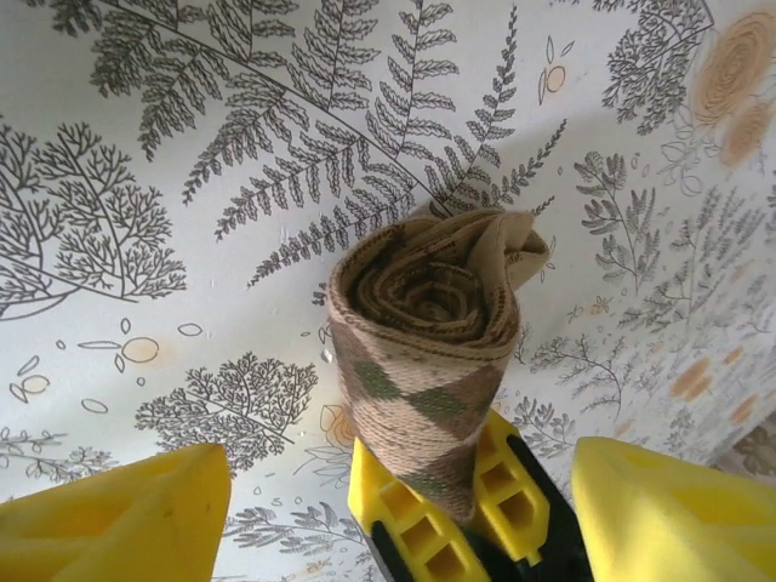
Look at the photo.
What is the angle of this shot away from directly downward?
About 45°
